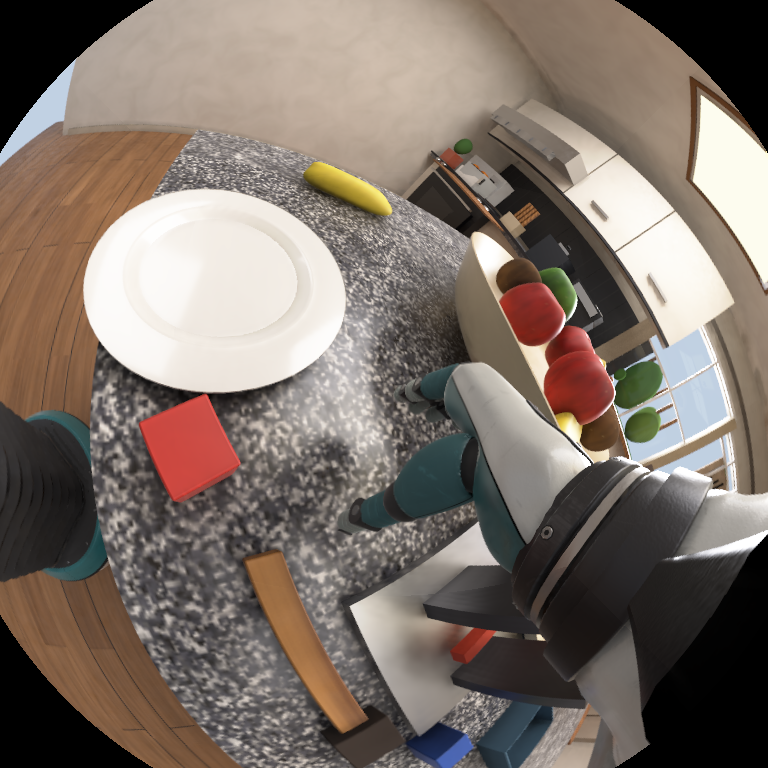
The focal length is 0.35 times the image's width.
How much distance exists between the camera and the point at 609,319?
242.1cm

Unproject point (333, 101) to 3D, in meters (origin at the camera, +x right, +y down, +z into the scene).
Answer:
(-0.561, -3.139, 1.776)

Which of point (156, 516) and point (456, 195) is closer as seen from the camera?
point (156, 516)

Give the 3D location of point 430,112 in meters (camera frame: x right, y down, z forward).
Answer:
(0.583, -3.404, 2.122)

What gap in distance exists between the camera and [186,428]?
0.127m

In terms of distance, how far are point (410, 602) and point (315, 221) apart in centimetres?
51.8

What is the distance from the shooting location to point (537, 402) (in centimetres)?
27.0

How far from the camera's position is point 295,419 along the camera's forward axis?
0.228 meters

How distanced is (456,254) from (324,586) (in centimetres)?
82.7

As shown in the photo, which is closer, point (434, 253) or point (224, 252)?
point (224, 252)

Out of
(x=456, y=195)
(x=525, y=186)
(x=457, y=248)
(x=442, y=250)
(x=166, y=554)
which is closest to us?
(x=166, y=554)

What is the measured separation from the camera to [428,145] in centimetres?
263.4

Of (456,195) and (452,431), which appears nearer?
(452,431)

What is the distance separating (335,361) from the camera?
283mm

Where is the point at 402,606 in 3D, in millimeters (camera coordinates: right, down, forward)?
(17, 202, 187)

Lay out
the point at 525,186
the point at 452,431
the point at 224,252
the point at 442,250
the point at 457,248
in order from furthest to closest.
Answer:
the point at 525,186
the point at 457,248
the point at 442,250
the point at 452,431
the point at 224,252

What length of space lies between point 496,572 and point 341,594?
0.153 m

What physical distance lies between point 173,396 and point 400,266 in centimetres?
42.4

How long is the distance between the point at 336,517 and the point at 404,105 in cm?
389.2

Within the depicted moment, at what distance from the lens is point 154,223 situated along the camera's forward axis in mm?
182

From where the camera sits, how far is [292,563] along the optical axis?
6.69 inches

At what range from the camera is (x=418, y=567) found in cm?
21.6

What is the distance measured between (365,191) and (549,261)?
2.484m
